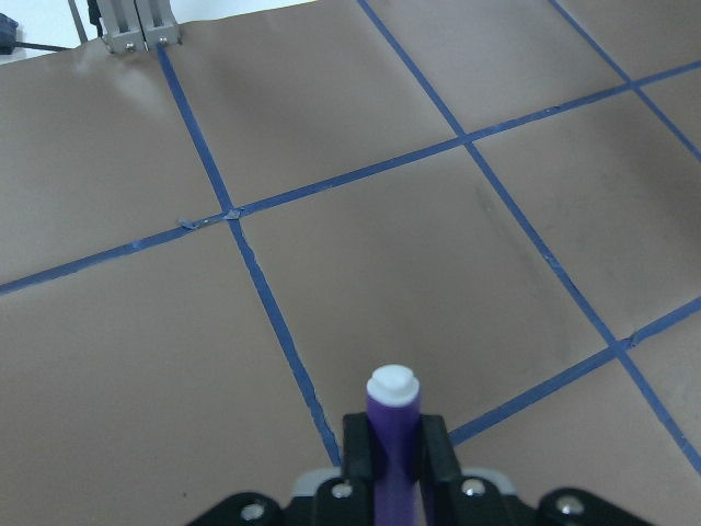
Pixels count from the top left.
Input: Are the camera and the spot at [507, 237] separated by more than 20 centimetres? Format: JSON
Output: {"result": true}
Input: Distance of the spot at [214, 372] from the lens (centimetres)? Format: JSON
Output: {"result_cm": 36.7}
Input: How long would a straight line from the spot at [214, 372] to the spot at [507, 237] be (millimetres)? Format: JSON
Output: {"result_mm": 275}
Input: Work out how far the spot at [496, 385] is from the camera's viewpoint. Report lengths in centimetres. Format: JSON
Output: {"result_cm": 39.0}
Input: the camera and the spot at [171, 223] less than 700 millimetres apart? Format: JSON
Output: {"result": true}
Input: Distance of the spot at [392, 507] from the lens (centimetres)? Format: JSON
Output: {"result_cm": 10.7}
